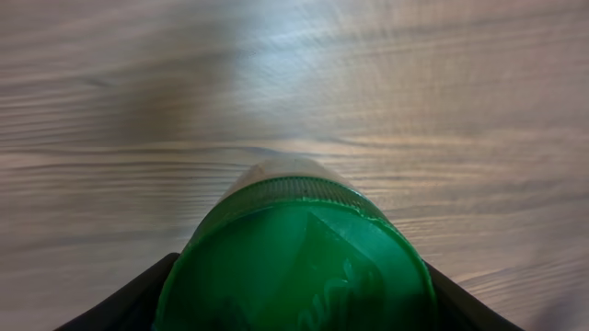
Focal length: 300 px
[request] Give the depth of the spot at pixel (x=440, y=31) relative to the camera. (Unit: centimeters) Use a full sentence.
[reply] From where the picture was taken, the spot at pixel (x=440, y=31) is about 25.0 centimetres away.
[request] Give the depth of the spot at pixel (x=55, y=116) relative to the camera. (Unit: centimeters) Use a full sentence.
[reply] From where the picture was taken, the spot at pixel (x=55, y=116) is about 21.1 centimetres away.
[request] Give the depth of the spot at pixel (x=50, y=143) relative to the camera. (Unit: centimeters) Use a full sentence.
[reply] From where the picture was taken, the spot at pixel (x=50, y=143) is about 21.5 centimetres away.
